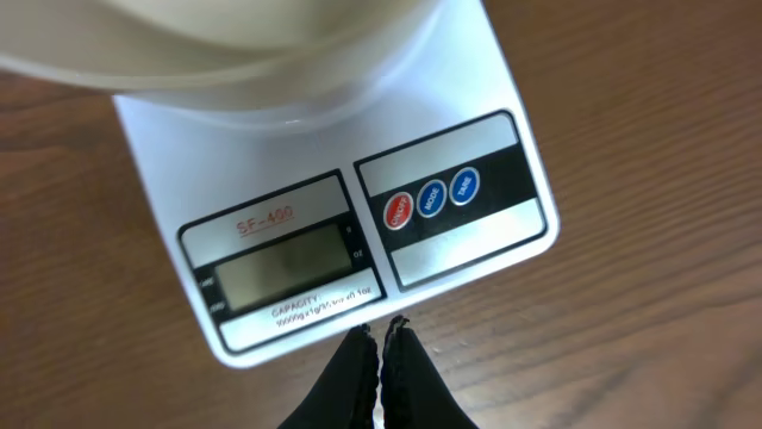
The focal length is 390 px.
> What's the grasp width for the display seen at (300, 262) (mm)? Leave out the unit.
21
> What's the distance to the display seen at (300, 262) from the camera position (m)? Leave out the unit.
0.152
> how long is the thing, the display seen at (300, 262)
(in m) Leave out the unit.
0.050
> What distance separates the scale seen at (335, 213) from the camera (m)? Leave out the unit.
0.151
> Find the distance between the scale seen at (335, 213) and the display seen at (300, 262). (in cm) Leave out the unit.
2.3
